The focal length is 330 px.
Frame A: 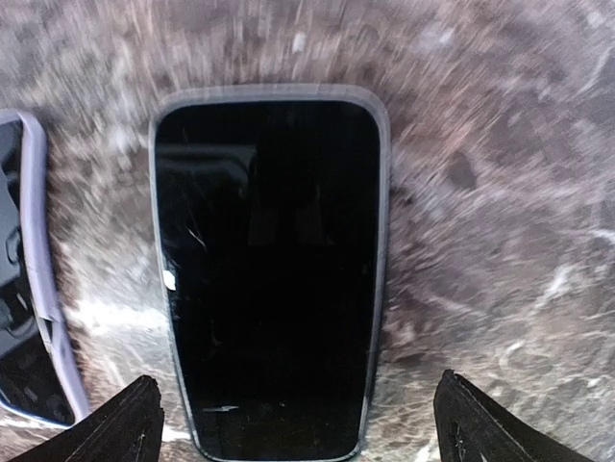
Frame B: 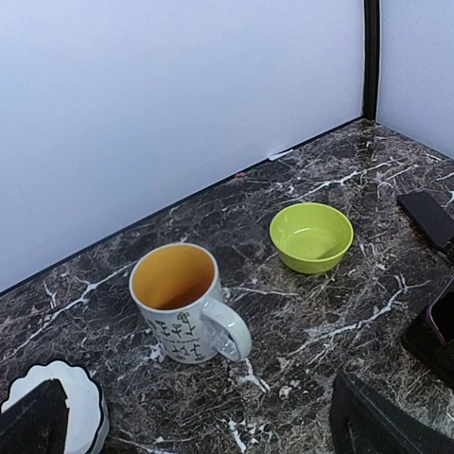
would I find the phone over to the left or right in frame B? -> right
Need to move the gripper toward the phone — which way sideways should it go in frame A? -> left
